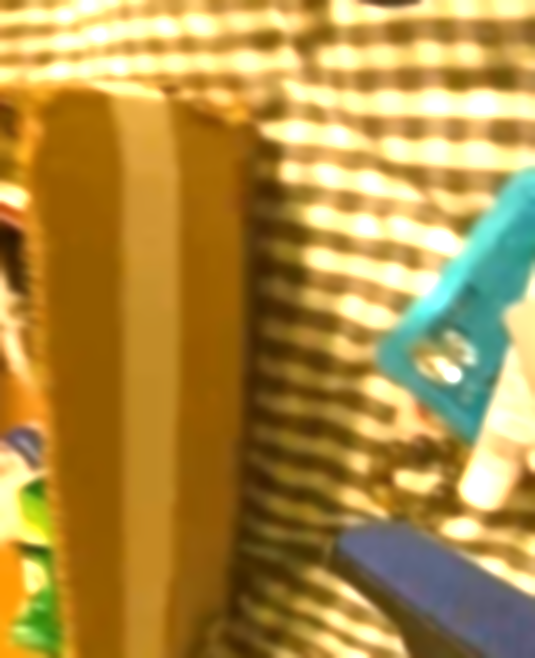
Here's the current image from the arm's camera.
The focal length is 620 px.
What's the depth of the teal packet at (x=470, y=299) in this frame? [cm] 21.8 centimeters
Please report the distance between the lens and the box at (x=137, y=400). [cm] 20.6 centimeters
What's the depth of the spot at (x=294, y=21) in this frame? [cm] 23.6 centimeters
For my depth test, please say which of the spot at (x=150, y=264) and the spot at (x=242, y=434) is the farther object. the spot at (x=242, y=434)
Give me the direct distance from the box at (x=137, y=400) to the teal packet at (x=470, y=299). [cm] 12.3 centimeters
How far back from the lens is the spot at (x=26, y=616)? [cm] 26.0 centimeters
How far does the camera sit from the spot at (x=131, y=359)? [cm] 20.0 centimeters
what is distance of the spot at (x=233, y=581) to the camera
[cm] 33.4 centimeters
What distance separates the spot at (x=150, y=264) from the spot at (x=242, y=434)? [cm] 11.2 centimeters
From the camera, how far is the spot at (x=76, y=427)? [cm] 18.2 centimeters
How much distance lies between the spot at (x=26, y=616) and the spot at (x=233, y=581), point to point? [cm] 11.9 centimeters
